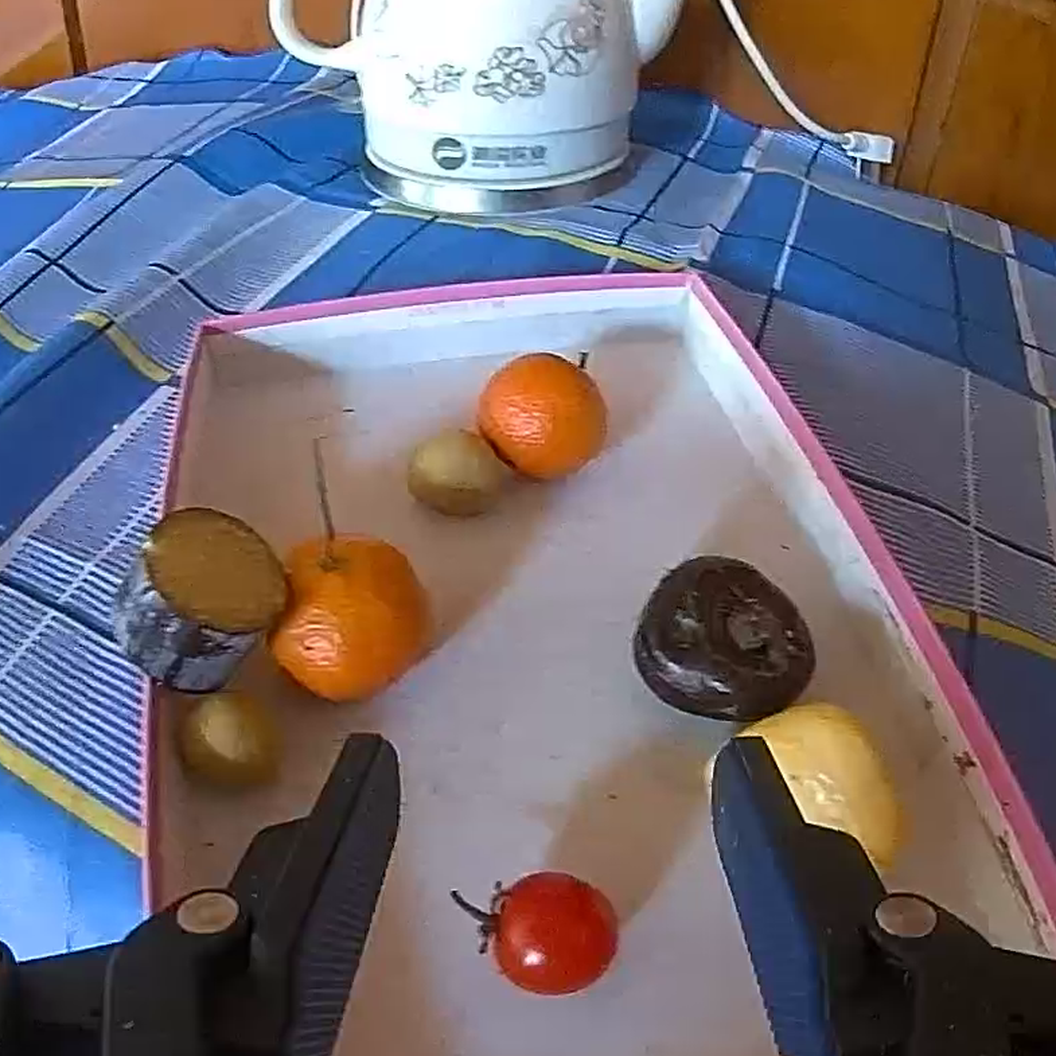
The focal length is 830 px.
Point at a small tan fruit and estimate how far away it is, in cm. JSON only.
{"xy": [458, 476], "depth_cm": 23.6}
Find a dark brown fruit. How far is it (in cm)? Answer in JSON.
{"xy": [719, 640], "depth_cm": 19.5}
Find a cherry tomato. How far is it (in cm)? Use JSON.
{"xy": [546, 926], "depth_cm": 14.7}
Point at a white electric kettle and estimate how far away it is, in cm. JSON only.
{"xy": [502, 45], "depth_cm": 33.6}
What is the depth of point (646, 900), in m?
0.174
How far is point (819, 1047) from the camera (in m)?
0.063
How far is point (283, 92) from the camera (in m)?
0.533
